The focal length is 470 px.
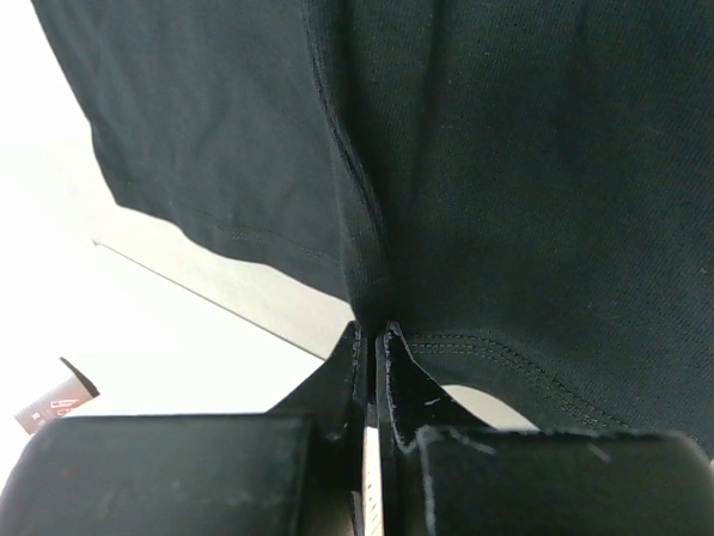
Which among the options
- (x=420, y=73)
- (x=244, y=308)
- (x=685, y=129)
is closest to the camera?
(x=685, y=129)

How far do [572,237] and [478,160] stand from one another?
3.6cm

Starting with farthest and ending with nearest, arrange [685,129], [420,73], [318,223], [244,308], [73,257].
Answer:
[73,257], [244,308], [318,223], [420,73], [685,129]

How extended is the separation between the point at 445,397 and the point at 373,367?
2.5 cm

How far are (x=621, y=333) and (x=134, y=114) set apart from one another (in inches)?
10.05

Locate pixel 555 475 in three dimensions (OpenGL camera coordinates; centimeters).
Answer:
(1.3, -1.4, -3.1)

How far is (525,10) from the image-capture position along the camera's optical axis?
112 millimetres

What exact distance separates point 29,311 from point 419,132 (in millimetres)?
361

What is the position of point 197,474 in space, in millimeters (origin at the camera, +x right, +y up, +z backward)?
(-11, -14, -32)

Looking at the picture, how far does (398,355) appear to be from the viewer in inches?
4.39

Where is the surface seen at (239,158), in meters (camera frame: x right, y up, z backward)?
(-0.054, 0.050, -0.217)

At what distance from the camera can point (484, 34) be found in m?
0.121

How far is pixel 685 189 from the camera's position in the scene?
0.111m

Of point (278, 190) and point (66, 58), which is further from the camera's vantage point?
point (66, 58)

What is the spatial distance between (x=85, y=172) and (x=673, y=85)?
0.381 m

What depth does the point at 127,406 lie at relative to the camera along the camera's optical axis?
27.3cm

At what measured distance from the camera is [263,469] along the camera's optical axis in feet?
0.105

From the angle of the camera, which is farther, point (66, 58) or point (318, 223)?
point (66, 58)

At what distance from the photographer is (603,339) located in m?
0.144

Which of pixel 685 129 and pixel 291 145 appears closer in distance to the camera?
pixel 685 129

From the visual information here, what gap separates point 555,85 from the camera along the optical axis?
11.8cm

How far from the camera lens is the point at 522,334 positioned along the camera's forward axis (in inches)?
6.46

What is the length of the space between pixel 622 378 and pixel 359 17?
138 mm
